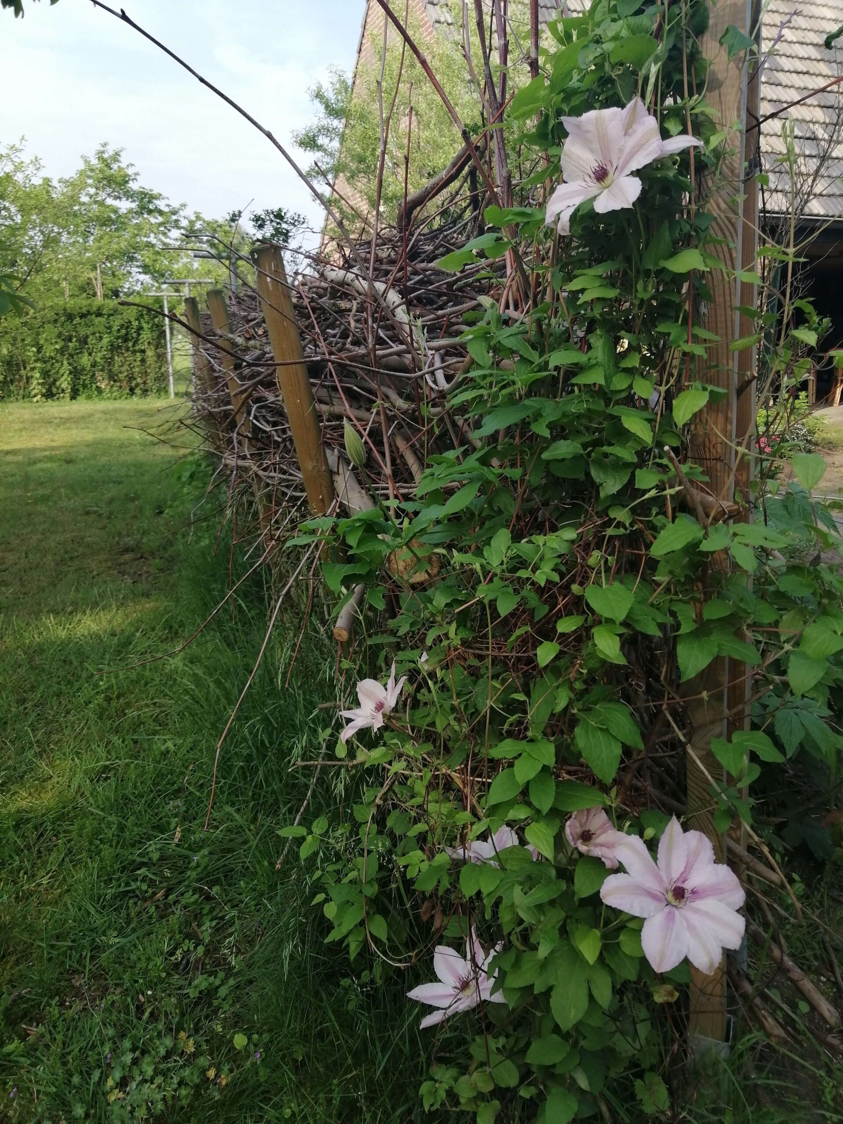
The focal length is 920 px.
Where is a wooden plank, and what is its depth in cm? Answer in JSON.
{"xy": [293, 376], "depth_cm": 228.5}
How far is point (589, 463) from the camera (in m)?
1.553
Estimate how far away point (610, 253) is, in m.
1.549
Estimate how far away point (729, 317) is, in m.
1.534
